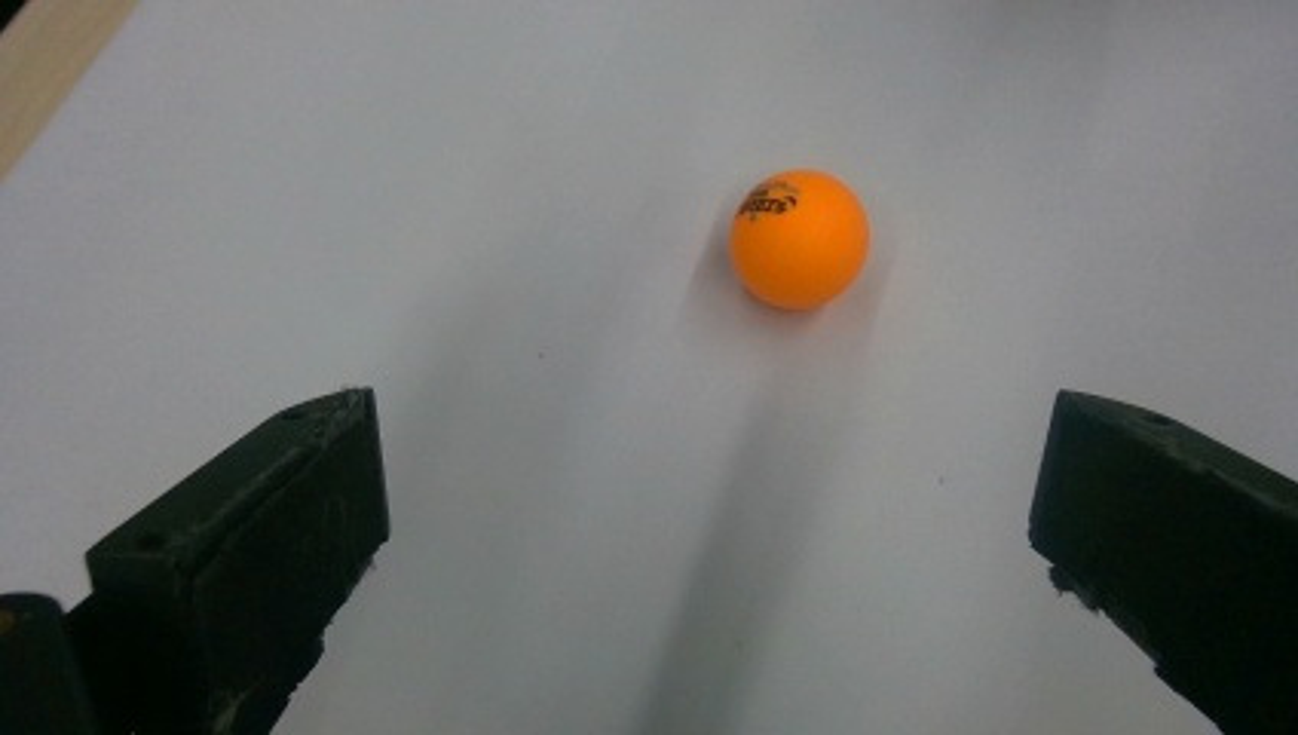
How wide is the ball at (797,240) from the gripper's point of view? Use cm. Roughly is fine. 4 centimeters, roughly.
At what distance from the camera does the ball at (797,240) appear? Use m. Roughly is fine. 0.18 meters.
